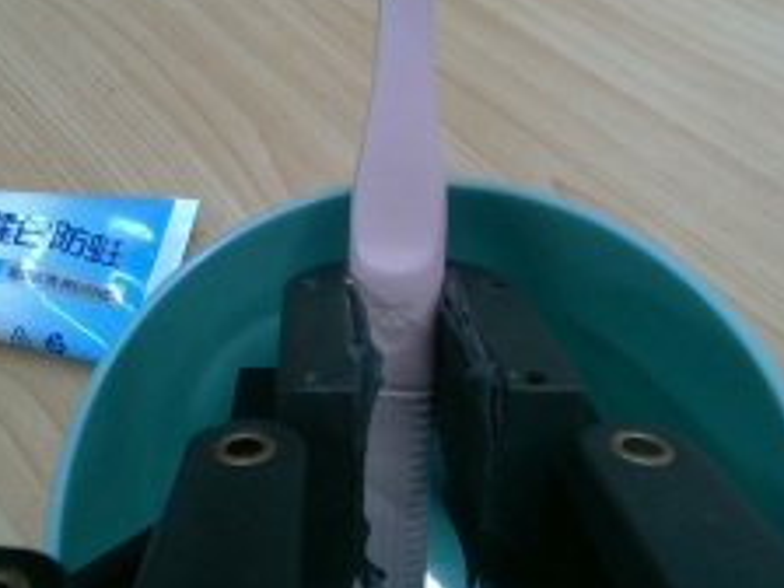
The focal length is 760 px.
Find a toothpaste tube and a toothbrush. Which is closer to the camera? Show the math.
Toothpaste tube: pixel (15, 267), depth: about 21.3 cm
Toothbrush: pixel (397, 201), depth: about 9.7 cm
Comparison: 9.7 < 21.3
Closer to the camera: toothbrush
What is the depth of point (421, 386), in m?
0.097
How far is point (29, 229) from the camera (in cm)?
22.0
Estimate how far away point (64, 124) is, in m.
0.274
